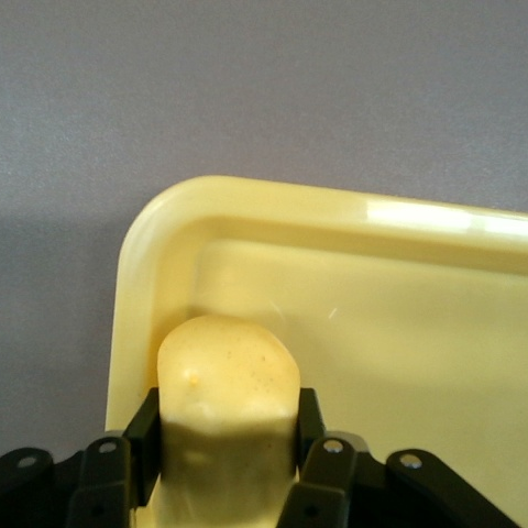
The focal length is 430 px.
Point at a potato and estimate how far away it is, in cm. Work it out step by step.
Pixel: (230, 386)
Opposite edges: (161, 421), (297, 421)
Apparent size = 297 − 161 = 136 px
True size ≈ 4.2 cm
Distance from the camera = focal length × true size / apparent size = 430 × 4.2 / 136 = 13.3 cm
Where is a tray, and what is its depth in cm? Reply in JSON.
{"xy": [142, 264], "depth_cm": 16.7}
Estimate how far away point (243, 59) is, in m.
0.175
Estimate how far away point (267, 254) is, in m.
0.184
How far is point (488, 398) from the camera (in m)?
0.187
